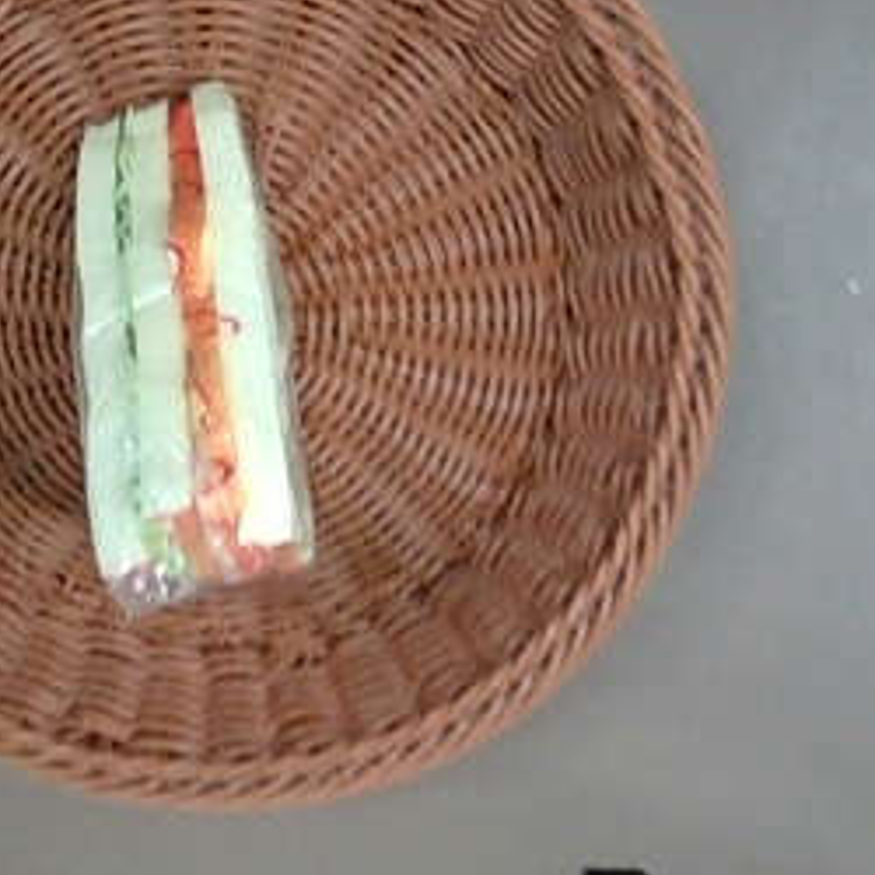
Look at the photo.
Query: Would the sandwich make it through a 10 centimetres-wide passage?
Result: yes
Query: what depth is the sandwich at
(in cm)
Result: 34.4 centimetres
